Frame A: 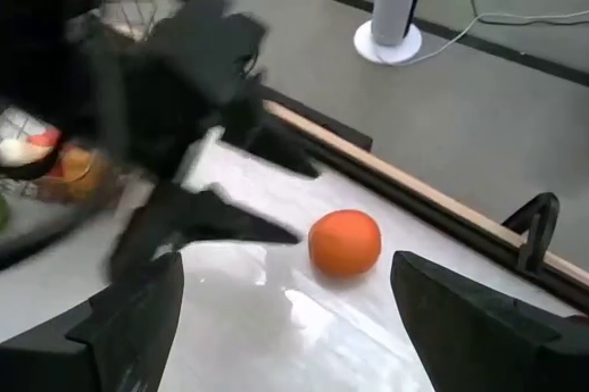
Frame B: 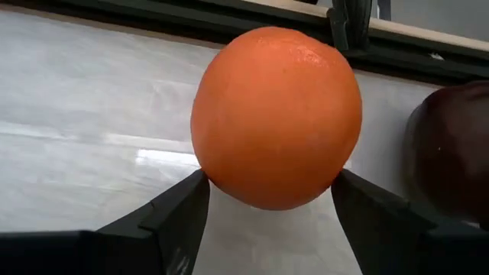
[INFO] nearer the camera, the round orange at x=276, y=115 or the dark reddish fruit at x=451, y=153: round orange
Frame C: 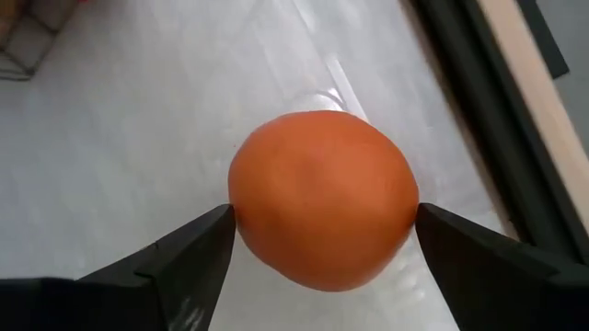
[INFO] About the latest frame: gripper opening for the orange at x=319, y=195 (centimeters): 6.8
